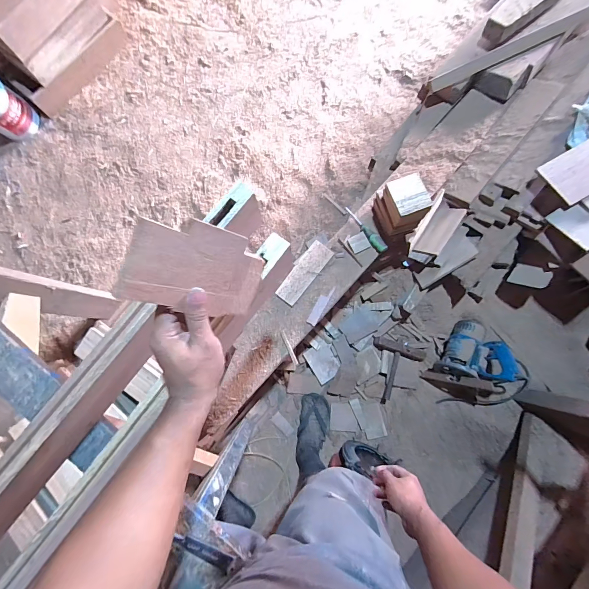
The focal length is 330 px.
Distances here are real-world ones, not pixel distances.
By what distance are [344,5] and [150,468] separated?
1924 millimetres

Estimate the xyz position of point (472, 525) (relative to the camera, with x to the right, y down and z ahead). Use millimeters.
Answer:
(555, 719, 1038)

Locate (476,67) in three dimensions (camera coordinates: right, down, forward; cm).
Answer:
(58.3, -72.7, 106.9)

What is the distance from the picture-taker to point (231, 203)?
51.2 centimetres

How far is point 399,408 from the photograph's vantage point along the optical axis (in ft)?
4.080

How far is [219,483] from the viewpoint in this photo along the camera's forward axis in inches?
27.08

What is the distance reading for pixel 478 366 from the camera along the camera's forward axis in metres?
1.096

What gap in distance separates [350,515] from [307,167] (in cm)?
124.3

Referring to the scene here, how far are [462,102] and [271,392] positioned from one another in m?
1.231

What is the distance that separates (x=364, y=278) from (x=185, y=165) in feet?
2.929

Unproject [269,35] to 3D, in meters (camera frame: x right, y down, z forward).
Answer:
(-0.110, -1.150, 1.481)

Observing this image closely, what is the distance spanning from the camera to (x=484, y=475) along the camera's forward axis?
3.640 ft

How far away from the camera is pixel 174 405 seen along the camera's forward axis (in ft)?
1.205

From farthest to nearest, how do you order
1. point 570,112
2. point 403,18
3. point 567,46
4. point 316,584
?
point 403,18 → point 567,46 → point 570,112 → point 316,584

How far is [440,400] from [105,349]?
115.1 cm

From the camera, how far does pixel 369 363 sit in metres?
1.265

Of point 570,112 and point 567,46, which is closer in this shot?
point 570,112

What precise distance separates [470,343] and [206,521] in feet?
3.223

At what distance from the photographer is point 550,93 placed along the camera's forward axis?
3.449 ft

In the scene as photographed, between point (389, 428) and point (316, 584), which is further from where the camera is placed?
point (389, 428)

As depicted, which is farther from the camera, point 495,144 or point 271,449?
point 271,449

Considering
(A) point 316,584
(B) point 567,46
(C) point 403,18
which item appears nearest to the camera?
(A) point 316,584

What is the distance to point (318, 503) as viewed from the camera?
648mm
